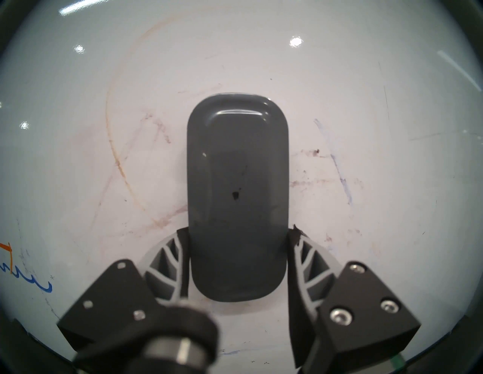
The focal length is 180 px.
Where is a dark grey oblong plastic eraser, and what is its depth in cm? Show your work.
Location: (237, 131)
Opposite edges: (238, 93), (238, 301)
Size in the image = 301 − 93 = 208 px
Real size ≈ 12.6 cm
Depth = focal length × real size ÷ size in the image = 180 × 12.6 ÷ 208 = 10.9 cm
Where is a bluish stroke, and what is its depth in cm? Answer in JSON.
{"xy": [316, 121], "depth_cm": 12.9}
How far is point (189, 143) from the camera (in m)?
0.101
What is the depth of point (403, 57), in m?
0.137
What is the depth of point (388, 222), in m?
0.144
